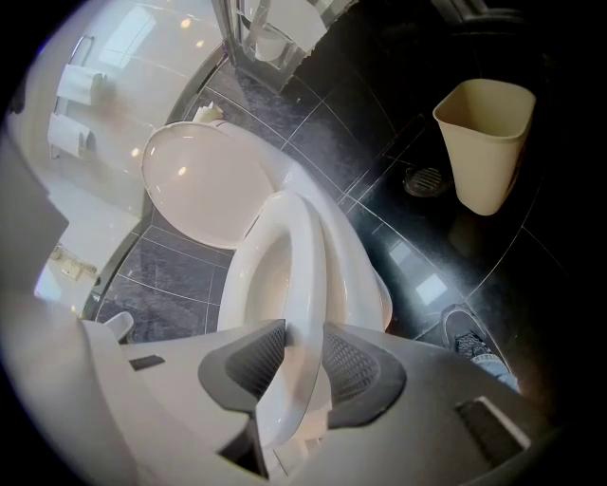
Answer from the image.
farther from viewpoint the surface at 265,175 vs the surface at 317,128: The surface at 317,128
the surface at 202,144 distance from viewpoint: 28.6 centimetres
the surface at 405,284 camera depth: 41.3 centimetres
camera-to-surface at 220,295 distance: 60.7 centimetres
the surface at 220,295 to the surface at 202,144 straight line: 61.1 centimetres
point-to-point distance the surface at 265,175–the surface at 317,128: 39.0 centimetres
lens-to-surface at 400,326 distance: 37.7 centimetres
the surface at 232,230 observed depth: 43.5 centimetres
